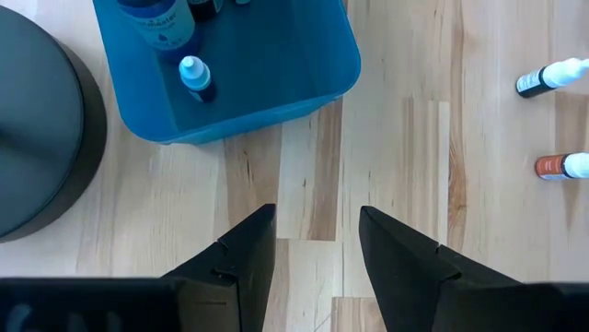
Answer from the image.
fingertips—the white-capped bottle at (559, 74) distance?

It's 22.3 centimeters.

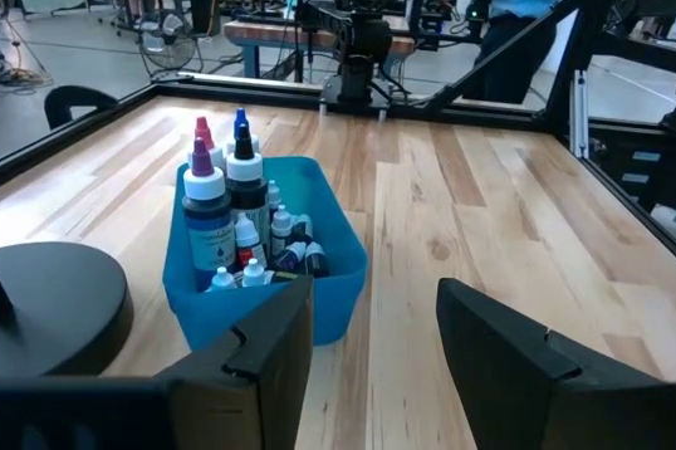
fingertips—the bottle at (207, 200) distance?

It's 19.8 centimeters.

